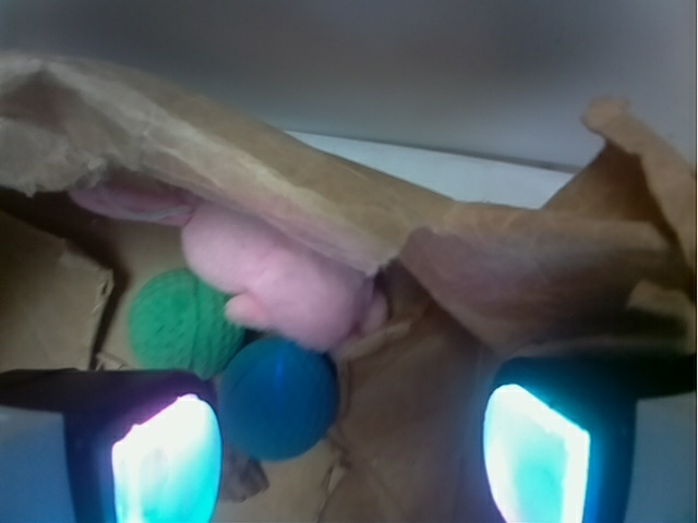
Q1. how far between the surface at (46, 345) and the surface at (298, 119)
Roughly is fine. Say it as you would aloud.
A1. fourteen centimetres

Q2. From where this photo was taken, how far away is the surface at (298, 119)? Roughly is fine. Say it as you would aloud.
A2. fifteen centimetres

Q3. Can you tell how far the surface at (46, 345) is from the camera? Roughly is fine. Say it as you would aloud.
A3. fifteen centimetres

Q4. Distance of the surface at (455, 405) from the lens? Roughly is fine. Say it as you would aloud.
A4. thirteen centimetres

